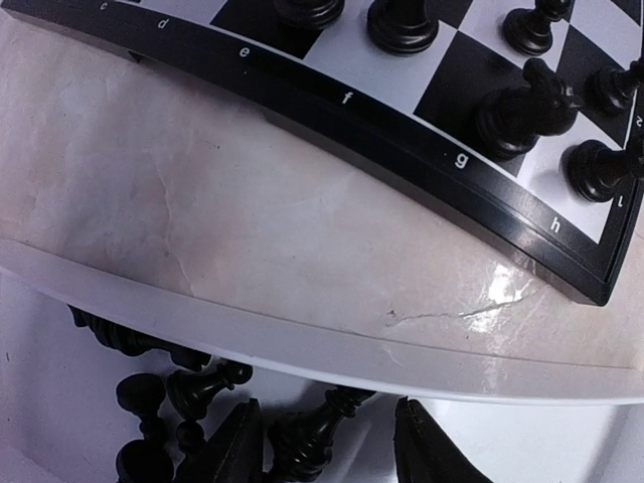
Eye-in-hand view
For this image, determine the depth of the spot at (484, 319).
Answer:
about 9.7 cm
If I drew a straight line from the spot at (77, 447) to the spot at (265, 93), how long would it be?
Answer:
about 14.6 cm
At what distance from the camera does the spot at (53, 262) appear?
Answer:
about 9.8 cm
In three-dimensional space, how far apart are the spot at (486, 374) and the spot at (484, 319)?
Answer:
about 2.0 cm
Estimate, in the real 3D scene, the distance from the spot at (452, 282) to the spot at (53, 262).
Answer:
about 13.0 cm
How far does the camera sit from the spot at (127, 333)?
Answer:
about 8.7 cm
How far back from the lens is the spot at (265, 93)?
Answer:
about 8.5 cm
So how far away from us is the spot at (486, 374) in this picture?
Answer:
about 8.2 cm
